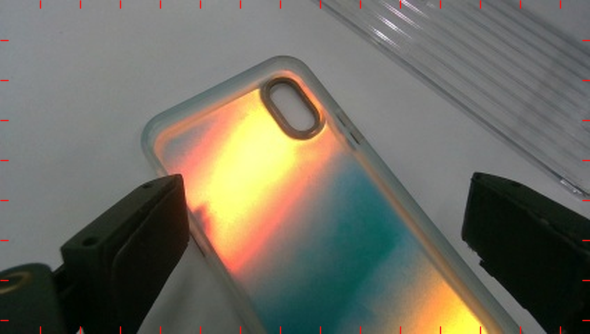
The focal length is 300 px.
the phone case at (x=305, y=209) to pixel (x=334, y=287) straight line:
3.0 centimetres
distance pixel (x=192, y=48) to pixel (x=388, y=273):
12.9 centimetres
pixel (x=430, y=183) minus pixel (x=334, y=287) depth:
2.1 centimetres
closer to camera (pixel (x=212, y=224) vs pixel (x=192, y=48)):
Pixel (x=212, y=224)
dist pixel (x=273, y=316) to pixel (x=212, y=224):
3.9 centimetres
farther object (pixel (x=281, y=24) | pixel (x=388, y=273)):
Pixel (x=281, y=24)
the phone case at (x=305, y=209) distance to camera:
11.8 centimetres
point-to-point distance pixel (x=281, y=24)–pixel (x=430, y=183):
10.5 centimetres
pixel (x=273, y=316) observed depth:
10.3 centimetres
